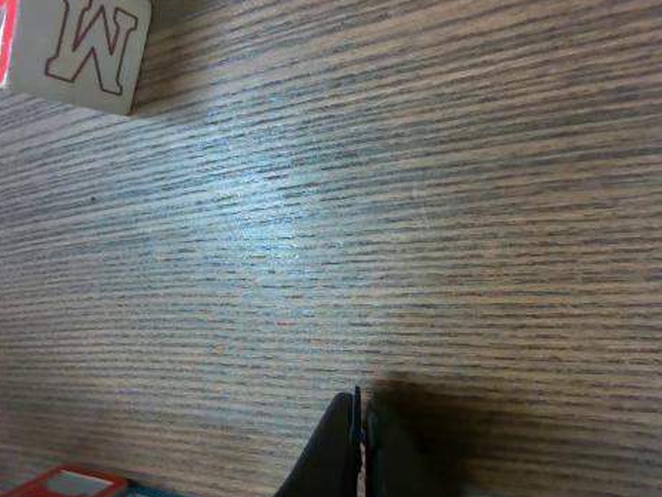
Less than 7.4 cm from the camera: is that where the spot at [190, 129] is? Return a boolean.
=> False
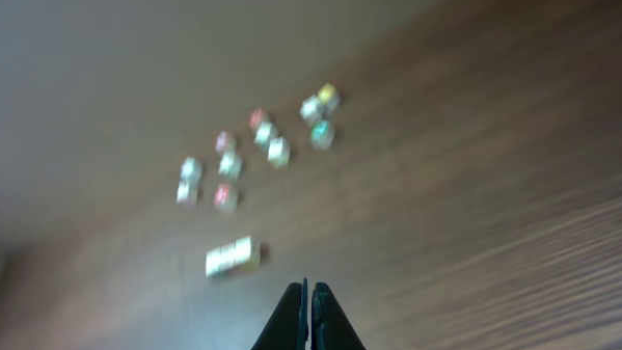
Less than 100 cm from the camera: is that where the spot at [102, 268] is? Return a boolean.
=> True
